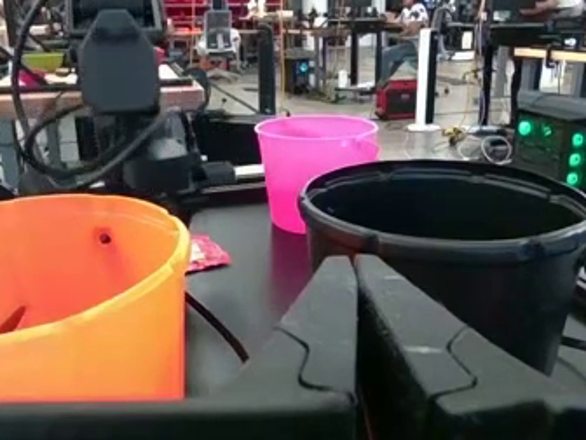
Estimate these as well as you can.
Prompt: Question for the scene: gripper goes 0.17 m ahead in its facing direction — is the black bucket @ (489, 227) still beyond it? Return a boolean.
Response: True

Prompt: Could you estimate how far the orange bucket @ (7, 301) is from the camera? Answer in meters. Just the number.
Response: 0.362

Prompt: Estimate how far the orange bucket @ (7, 301) sits to the left or right of the gripper tips. Answer in meters. Just the number. Positive means right.
Response: -0.192

